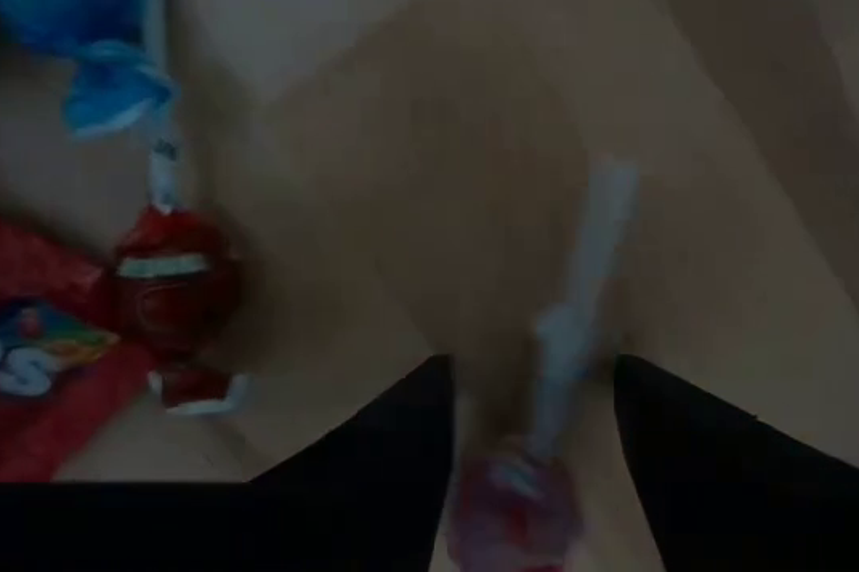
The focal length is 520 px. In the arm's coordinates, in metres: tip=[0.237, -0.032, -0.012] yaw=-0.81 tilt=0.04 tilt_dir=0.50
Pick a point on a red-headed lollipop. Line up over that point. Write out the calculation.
Red-headed lollipop: pixel (510, 508)
Where the gripper would land: (539, 371)
Gap right in the picture ≈ -0.006 m
Gap up in the picture ≈ -0.026 m
Picture right, in the arm's axes = (cos(yaw), sin(yaw)) = (cos(-0.81), sin(-0.81)) = (0.689, -0.724)
Picture up, in the arm's axes = (-sin(yaw), cos(yaw)) = (0.724, 0.689)
Move = gap right · picture right + gap up · picture up = -0.006 · (0.689, -0.724) + (-0.026) · (0.724, 0.689) = (-0.023, -0.014) m
Target = tip + move = (0.237, -0.032) + (-0.023, -0.014) = (0.214, -0.046) m
Length of the move = √((-0.023)² + (-0.014)²) = 0.027 m
Lined up already (within 0.02 m)? 0.027 ≥ 0.02, so no
